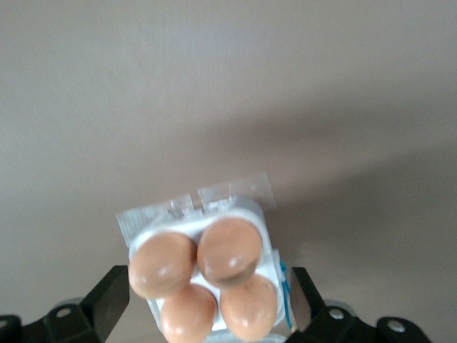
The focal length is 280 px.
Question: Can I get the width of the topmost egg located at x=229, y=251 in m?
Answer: 0.036 meters

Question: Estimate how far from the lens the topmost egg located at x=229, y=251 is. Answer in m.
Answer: 0.156 meters

